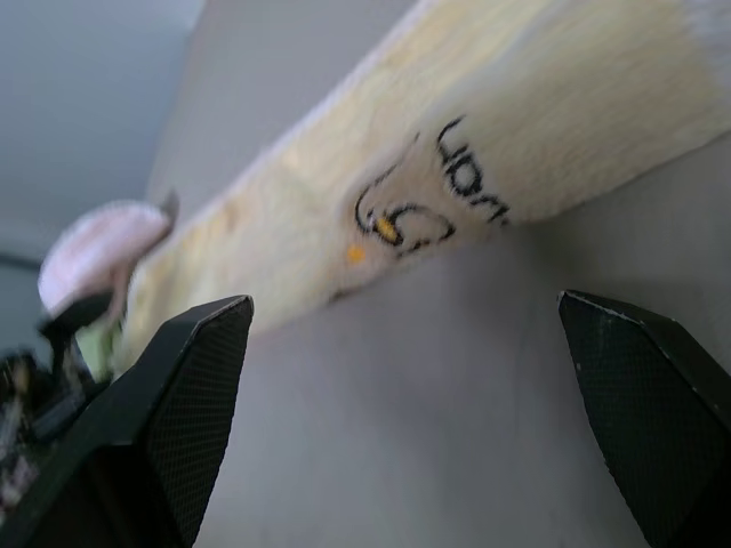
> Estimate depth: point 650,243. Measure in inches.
About 3.5 inches.
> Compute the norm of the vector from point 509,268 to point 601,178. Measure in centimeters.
It's about 2.8 centimeters.
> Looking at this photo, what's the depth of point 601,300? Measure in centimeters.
Roughly 8.8 centimeters.
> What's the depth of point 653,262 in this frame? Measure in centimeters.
The depth is 8.8 centimeters.
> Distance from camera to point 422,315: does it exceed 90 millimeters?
Yes
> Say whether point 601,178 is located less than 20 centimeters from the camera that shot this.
Yes
